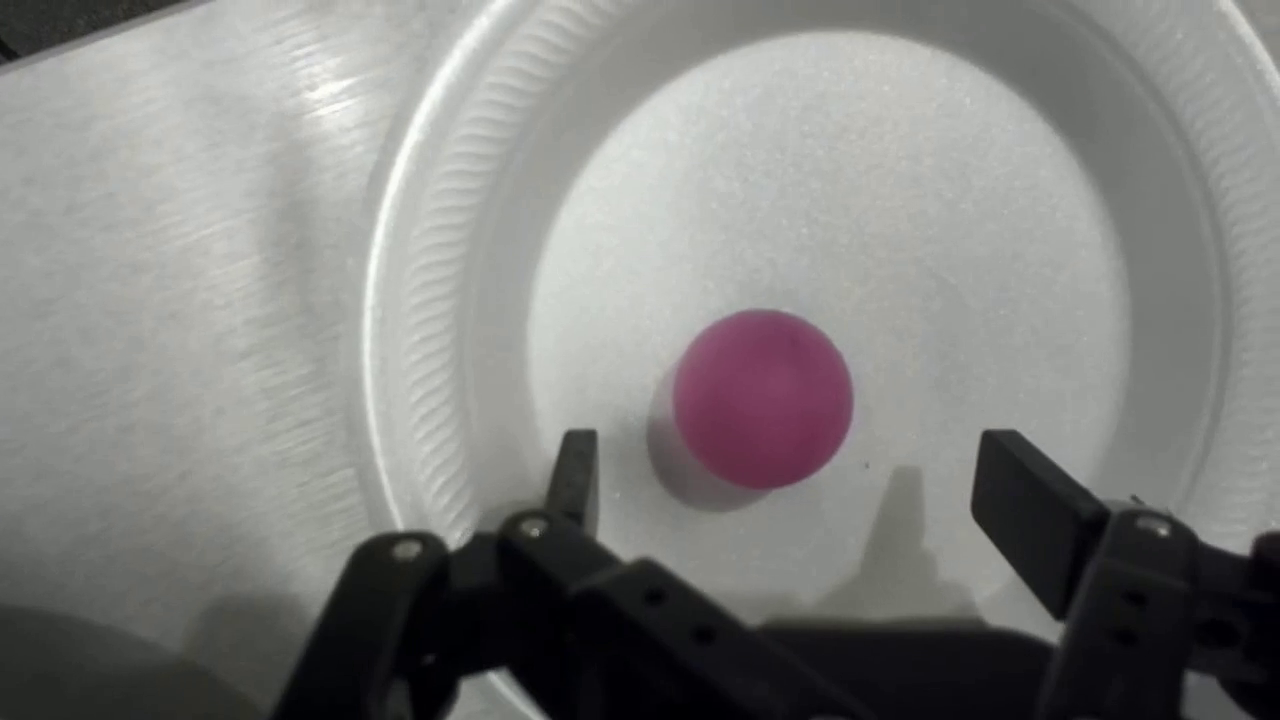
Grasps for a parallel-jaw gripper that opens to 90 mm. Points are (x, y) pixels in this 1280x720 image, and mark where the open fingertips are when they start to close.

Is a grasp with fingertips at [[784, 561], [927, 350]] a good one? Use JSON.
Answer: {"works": false, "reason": "slips"}

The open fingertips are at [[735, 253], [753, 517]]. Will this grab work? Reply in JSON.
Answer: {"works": true}

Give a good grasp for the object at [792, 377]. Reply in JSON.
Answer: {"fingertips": [[676, 495], [820, 277]]}

